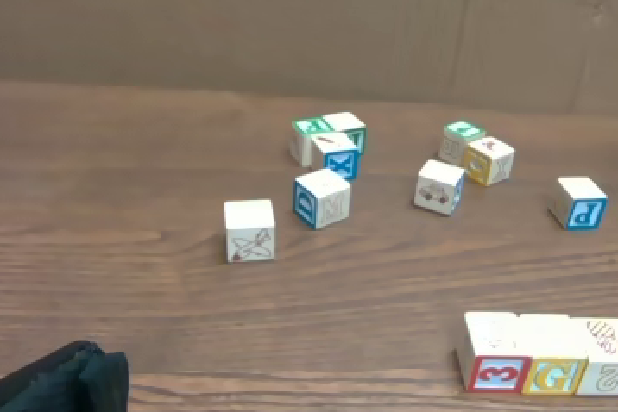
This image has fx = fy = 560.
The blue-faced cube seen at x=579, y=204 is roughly 4 centimeters across.
